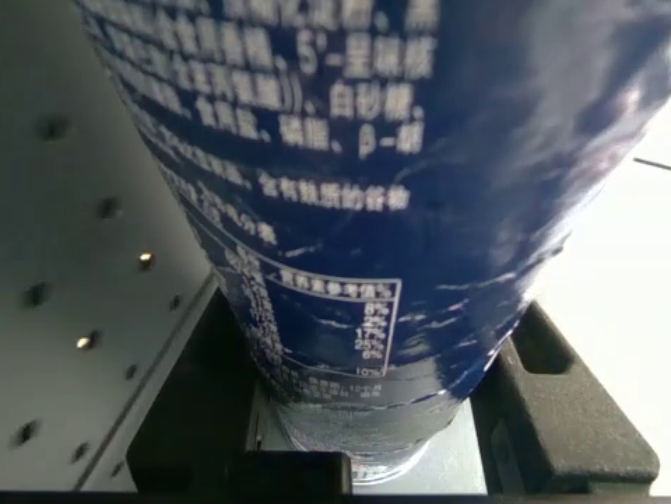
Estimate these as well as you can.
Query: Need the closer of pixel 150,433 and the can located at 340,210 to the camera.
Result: can located at 340,210
